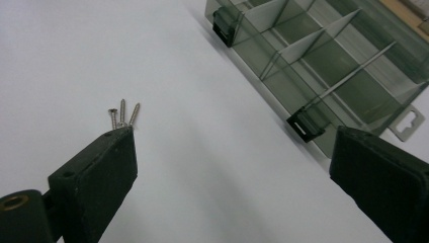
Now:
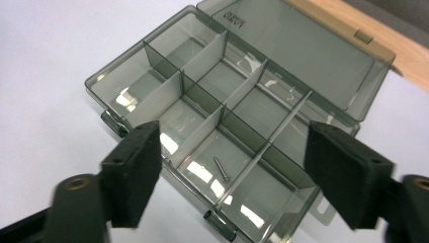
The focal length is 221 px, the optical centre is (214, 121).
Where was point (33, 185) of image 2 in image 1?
[136, 57]
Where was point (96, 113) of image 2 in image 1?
[196, 20]
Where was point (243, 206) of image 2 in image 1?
hidden
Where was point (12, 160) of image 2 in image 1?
[119, 33]
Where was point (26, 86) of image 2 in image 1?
out of view
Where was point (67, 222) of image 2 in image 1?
on the gripper
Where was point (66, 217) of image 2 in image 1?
on the gripper
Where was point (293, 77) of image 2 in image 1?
[380, 28]
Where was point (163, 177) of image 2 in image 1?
[250, 83]
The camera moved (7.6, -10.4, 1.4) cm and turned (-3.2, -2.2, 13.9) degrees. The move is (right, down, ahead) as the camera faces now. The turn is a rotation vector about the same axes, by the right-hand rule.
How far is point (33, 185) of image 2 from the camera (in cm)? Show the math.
Same point in image 1: (136, 57)
Lens distortion: small
Without the rotation = (136, 57) rotated by (3.2, 2.2, -13.9) degrees = (130, 64)
Disparity in y = 64 − 185 = -121 px
Pixels from centre = 64 − 121 = -57 px
Depth = (focal length × move down − pixels from centre × move ahead) ÷ disparity = (221 × (-10.4) − (-57) × 1.4) ÷ (-121) = (-2298.4 − (-79.8)) ÷ (-121) = -2218.6 ÷ (-121) = 18.3 cm
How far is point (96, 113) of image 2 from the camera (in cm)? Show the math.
Same point in image 1: (196, 20)
Lens distortion: small
Without the rotation = (196, 20) rotated by (3.2, 2.2, -13.9) degrees = (178, 12)
Disparity in y = 12 − 113 = -101 px
Pixels from centre = 12 − 121 = -109 px
Depth = (focal length × move down − pixels from centre × move ahead) ÷ disparity = (221 × (-10.4) − (-109) × 1.4) ÷ (-101) = (-2298.4 − (-152.6)) ÷ (-101) = -2145.8 ÷ (-101) = 21.2 cm
